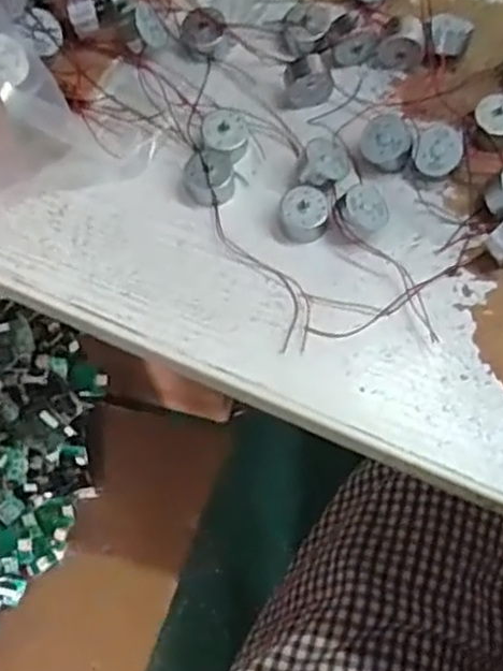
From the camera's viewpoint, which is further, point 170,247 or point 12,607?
point 12,607

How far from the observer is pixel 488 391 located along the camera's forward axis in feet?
1.125

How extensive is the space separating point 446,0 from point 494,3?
27 mm

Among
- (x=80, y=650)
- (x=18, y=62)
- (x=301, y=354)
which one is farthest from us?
(x=80, y=650)

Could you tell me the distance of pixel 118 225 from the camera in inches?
15.03

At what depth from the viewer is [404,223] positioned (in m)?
0.376

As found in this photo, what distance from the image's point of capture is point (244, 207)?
0.383m

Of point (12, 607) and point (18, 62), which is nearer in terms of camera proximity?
point (18, 62)

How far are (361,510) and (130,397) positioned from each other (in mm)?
186

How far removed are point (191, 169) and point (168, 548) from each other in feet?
0.844

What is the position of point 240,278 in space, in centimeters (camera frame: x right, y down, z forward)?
(-0.5, -2.7, 36.8)

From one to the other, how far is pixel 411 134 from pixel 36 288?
0.644 ft

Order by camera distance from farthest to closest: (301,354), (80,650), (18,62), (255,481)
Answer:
(255,481) → (80,650) → (18,62) → (301,354)

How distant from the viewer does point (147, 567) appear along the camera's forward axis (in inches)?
19.61

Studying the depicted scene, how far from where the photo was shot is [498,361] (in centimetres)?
34.9

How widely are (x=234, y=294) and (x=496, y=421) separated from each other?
135 millimetres

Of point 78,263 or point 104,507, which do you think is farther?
point 104,507

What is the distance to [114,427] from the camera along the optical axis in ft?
1.792

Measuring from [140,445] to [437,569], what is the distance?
22.4 centimetres

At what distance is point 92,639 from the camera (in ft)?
1.592

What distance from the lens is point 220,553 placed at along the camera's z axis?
1007 mm

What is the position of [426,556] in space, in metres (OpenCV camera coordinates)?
(0.116, 0.147, 0.486)

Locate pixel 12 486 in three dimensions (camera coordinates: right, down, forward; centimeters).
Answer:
(-14.8, 9.4, 45.9)
